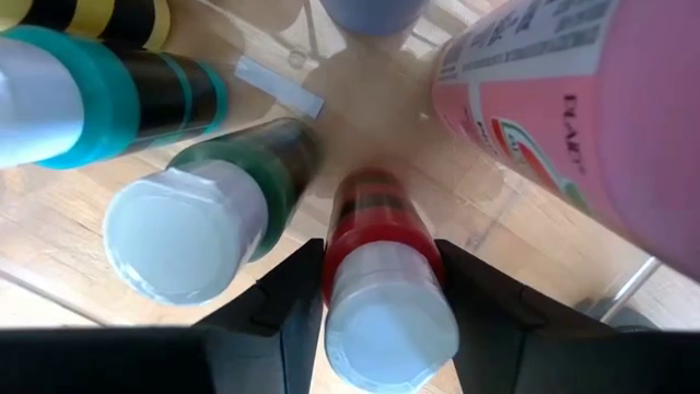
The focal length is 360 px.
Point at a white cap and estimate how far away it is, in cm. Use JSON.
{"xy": [186, 220], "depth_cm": 6.1}
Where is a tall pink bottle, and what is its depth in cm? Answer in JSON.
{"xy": [567, 81], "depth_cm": 5.3}
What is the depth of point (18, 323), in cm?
20.2
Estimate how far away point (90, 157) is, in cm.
8.8
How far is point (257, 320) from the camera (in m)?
0.061
